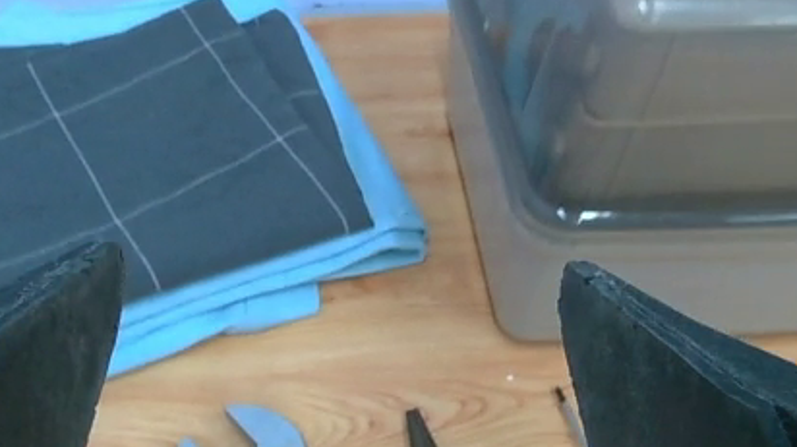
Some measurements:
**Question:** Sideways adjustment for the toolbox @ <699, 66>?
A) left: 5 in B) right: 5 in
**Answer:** B

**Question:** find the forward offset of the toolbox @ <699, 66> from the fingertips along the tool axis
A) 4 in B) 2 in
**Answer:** A

